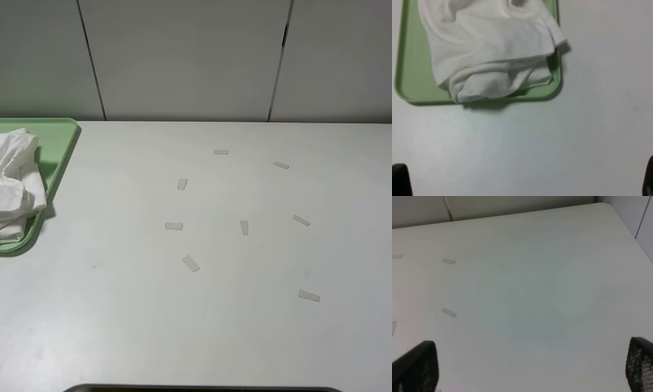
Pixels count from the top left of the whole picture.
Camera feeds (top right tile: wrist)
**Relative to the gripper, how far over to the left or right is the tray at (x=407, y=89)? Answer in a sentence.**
The lateral shift required before the jaws line up with the tray at (x=407, y=89) is 17.4 centimeters left.

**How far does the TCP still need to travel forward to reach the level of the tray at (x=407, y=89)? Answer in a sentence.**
The forward distance from the fingertips along the gripper's axis to the tray at (x=407, y=89) is 32.2 centimeters.

